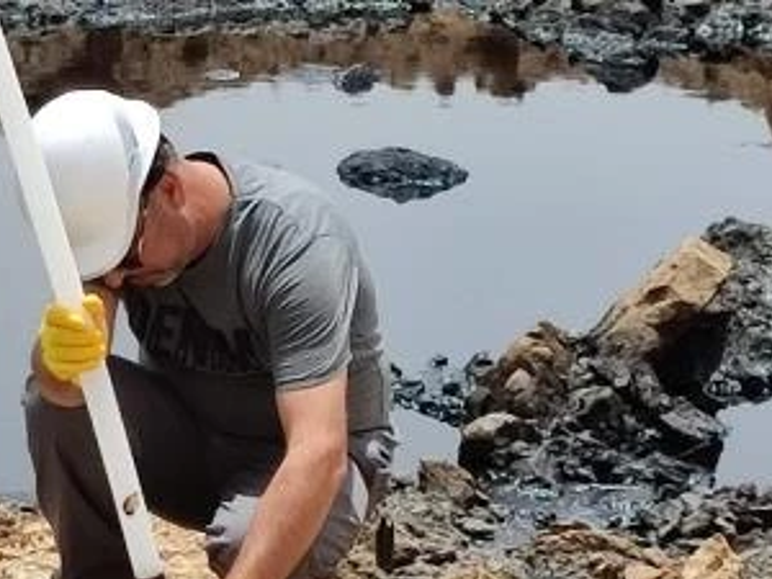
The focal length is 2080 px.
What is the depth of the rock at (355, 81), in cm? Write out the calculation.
Edge pixels: (336, 86), (378, 75)
Real size ≈ 26.7 cm
Apparent size = sqrt((378 - 336)^2 + (86 - 75)^2) = 43 px
Distance from the camera = focal length * real size / apparent size = 2080 * 26.7 / 43 = 1291.5 cm
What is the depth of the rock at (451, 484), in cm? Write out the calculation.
Edge pixels: (417, 473), (484, 501)
Real size ≈ 23.8 cm
Apparent size = sqrt((484 - 417)^2 + (501 - 473)^2) = 73 px
Distance from the camera = focal length * real size / apparent size = 2080 * 23.8 / 73 = 678.1 cm
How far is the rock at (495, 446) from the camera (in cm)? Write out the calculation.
Edge pixels: (458, 464), (524, 419)
Real size ≈ 27.6 cm
Apparent size = sqrt((524 - 458)^2 + (464 - 419)^2) = 80 px
Distance from the camera = focal length * real size / apparent size = 2080 * 27.6 / 80 = 717.6 cm
